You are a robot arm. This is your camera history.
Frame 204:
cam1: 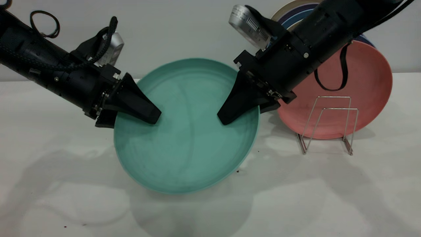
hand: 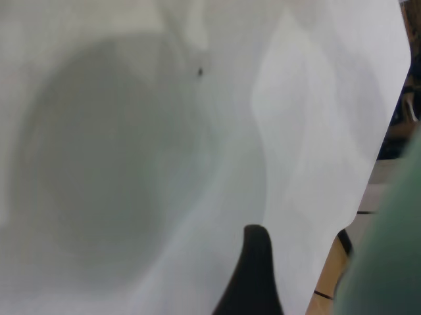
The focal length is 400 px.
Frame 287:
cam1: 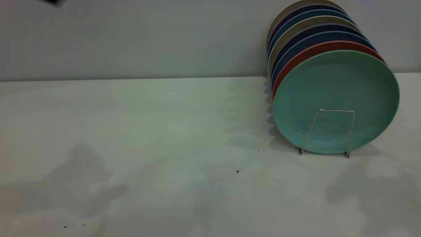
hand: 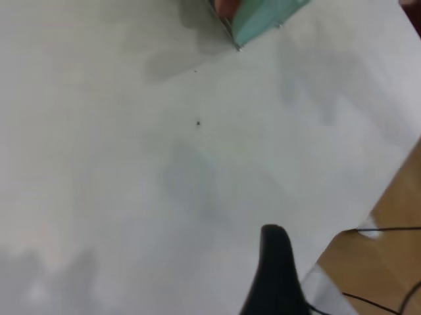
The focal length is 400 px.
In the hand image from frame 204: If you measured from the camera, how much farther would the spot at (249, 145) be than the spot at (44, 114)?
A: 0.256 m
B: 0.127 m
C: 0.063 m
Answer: B
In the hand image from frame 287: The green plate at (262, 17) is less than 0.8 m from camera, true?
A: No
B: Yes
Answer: B
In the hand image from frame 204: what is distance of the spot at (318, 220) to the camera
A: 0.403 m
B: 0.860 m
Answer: A
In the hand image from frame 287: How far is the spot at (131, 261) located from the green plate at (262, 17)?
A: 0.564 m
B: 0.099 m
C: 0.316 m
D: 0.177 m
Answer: C
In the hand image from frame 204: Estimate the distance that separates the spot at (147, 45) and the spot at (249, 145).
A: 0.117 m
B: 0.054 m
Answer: A
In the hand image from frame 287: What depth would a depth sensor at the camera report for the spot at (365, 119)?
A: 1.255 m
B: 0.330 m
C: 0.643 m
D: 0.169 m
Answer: C
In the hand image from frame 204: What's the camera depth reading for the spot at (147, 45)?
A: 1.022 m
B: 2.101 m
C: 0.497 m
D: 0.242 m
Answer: D
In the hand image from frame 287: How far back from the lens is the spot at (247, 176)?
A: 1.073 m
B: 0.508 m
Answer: B
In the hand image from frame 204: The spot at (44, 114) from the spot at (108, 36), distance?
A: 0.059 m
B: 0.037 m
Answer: A
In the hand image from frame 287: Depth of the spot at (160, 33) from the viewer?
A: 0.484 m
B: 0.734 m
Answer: A
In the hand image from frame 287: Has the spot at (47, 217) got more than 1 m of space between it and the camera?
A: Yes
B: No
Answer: B
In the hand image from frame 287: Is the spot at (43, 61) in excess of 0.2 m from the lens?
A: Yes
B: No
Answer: A
